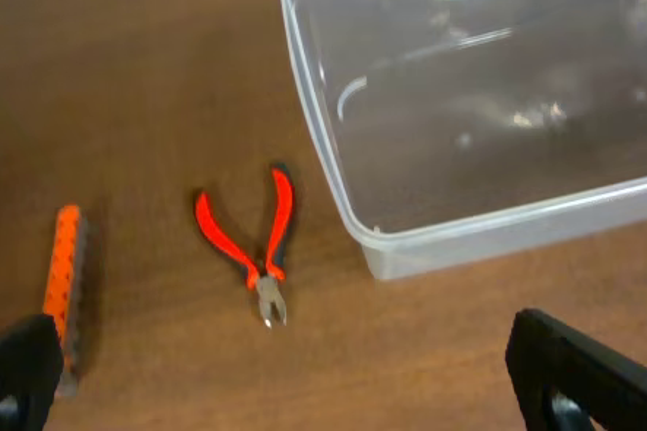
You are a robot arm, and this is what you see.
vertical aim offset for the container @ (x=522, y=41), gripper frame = 0.002 metres up
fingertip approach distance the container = 0.292 metres
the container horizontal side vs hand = right
